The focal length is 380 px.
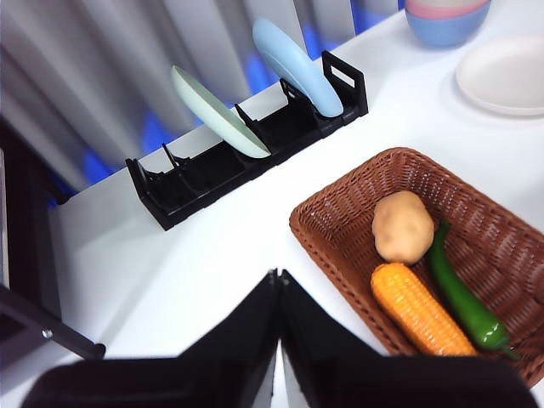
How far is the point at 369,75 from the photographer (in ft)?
2.50

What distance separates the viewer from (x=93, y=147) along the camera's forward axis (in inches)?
29.71

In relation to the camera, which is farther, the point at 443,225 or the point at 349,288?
the point at 443,225

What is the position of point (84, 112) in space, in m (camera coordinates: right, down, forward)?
(-0.347, -0.165, 0.695)

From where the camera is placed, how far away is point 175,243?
61.1 cm

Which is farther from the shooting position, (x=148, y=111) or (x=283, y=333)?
(x=148, y=111)

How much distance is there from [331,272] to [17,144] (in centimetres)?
58.4

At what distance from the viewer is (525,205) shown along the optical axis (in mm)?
482

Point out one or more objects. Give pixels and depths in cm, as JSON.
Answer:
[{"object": "tan potato", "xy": [403, 226], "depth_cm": 42.7}, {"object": "reddish-brown wicker basket", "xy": [501, 246], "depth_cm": 42.3}, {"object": "bumpy orange corn", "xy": [420, 309], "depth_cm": 37.8}, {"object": "glossy green cucumber", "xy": [462, 297], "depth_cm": 39.0}]

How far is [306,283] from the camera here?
50.2cm

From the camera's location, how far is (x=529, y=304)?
398mm

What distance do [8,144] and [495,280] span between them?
74.4cm

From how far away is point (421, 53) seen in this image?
0.76 metres

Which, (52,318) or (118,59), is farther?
(118,59)

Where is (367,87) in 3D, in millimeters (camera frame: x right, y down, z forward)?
(170, -225, 739)

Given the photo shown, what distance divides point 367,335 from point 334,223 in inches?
5.99

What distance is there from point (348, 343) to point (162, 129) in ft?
2.60

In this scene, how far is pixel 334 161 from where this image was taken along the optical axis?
2.075 feet
